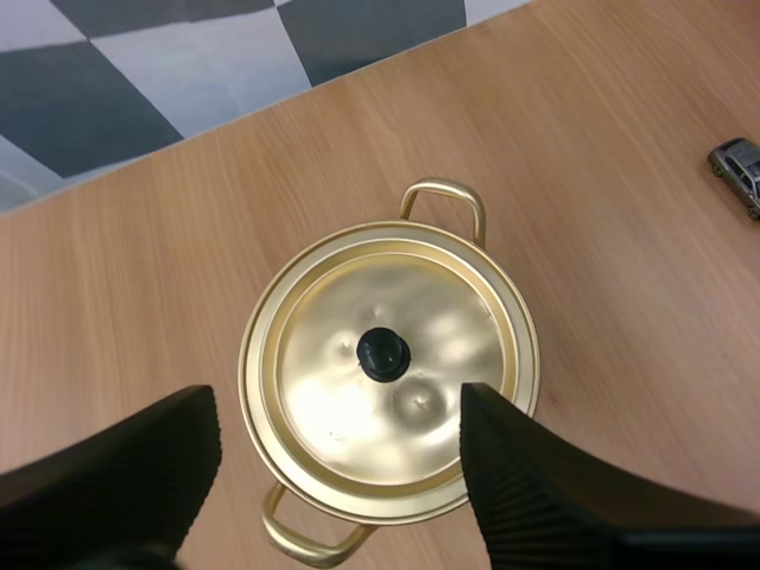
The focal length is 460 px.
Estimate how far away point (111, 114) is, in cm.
43.7
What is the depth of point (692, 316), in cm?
31.2
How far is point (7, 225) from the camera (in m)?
0.44
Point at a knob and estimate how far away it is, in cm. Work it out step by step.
Position in the image: (382, 352)
Endpoints: (363, 335), (402, 374)
Apparent size = sqrt((402 - 363)**2 + (374 - 335)**2) = 55 px
Real size ~ 3.0 cm
Distance = focal length * real size / apparent size = 460 * 3.0 / 55 = 25.1 cm
